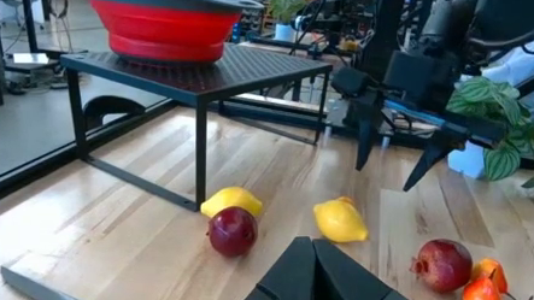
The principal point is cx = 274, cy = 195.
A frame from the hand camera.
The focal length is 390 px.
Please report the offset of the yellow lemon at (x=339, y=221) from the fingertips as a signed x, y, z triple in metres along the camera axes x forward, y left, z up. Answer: (0.303, -0.059, -0.008)
